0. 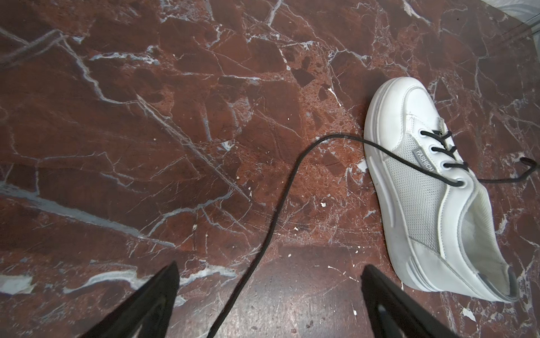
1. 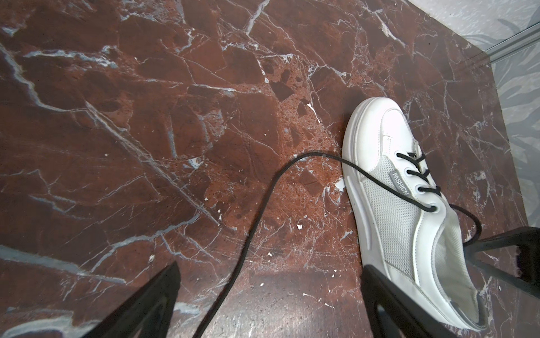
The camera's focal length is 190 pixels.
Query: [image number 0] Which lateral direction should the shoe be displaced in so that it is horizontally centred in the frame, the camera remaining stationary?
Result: left
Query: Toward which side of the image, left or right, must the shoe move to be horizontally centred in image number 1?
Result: left
